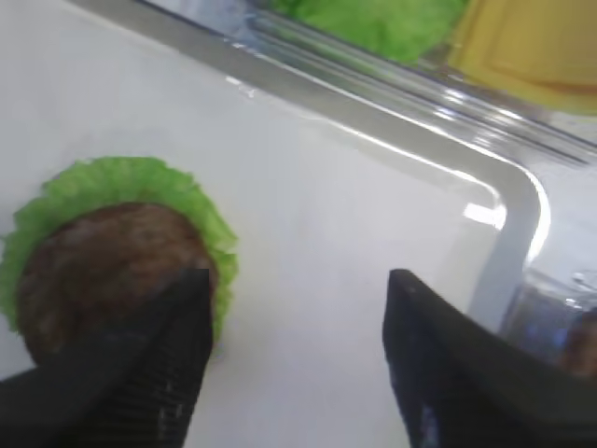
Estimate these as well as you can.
right shift needed to reach the brown patty at 104,261?
[1] No [2] Yes
Answer: 1
Along the approach direction, how far is the brown patty at 104,261 past the fingertips?
[1] 4.7 cm [2] 2.9 cm [3] 7.6 cm [4] 1.8 cm
Answer: 3
